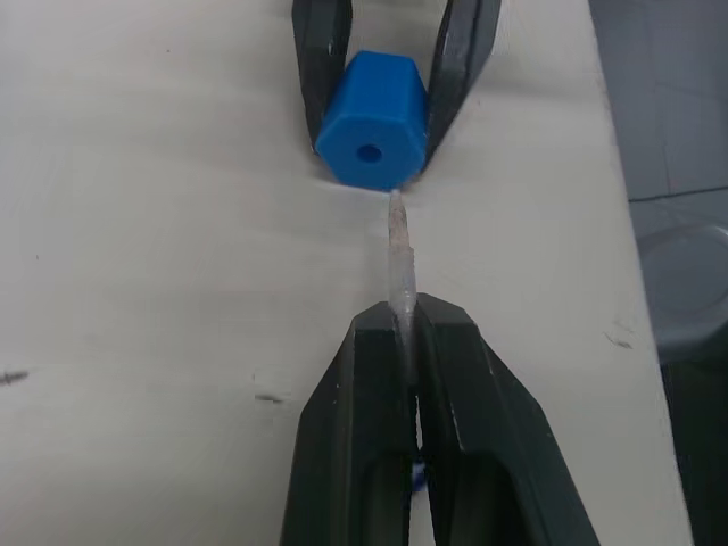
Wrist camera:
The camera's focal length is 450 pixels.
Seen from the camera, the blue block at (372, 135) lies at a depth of 11.7 cm.
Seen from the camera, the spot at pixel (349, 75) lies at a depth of 12.2 cm.
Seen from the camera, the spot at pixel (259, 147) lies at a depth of 13.8 cm.
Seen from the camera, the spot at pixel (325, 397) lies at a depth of 6.8 cm.
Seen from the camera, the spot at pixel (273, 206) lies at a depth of 12.8 cm.
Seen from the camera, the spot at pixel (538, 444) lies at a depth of 6.1 cm.
